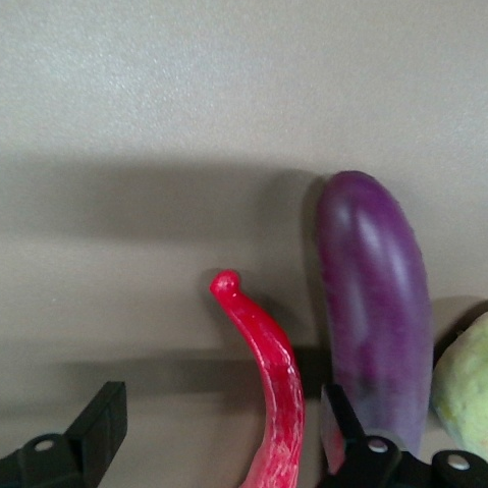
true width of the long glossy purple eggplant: 1.5 inches
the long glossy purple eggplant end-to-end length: 4.0 inches
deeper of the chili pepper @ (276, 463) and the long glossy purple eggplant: the chili pepper
